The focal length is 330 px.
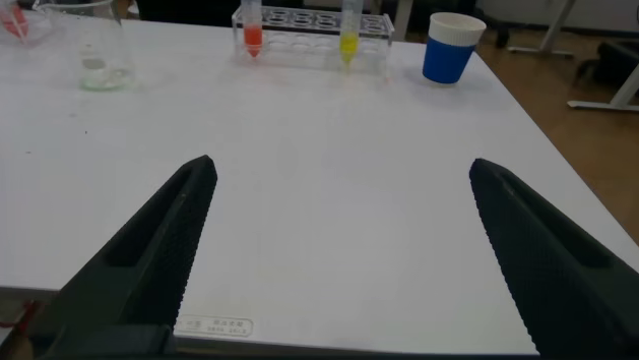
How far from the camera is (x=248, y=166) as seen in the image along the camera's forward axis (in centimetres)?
34.3

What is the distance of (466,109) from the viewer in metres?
0.465

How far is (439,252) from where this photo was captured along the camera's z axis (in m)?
0.277

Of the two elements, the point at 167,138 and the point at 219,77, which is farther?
the point at 219,77

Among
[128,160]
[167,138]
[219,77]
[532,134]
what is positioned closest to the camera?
[128,160]

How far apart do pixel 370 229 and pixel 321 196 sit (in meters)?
0.057

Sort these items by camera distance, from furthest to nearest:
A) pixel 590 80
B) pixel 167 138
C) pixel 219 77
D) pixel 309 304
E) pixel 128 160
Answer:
pixel 590 80, pixel 219 77, pixel 167 138, pixel 128 160, pixel 309 304

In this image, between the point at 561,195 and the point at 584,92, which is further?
the point at 584,92

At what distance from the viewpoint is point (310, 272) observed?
0.837 ft

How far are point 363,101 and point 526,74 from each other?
8.158 feet

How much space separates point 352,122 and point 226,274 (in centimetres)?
25.0

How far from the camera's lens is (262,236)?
278 millimetres

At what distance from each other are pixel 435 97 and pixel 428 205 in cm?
23.2

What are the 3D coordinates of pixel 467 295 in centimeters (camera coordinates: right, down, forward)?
(11.3, 8.8, 24.9)

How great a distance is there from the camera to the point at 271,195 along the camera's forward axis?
31.4cm

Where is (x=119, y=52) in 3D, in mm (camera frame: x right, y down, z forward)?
(-259, -165, 423)

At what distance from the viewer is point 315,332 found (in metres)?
0.220

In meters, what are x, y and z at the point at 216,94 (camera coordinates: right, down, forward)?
(-0.140, -0.117, 0.450)

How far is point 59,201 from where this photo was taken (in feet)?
0.949

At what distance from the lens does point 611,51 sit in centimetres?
219.4

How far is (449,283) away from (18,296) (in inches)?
12.49

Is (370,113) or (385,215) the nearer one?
(385,215)

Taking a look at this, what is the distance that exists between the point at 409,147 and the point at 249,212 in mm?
203
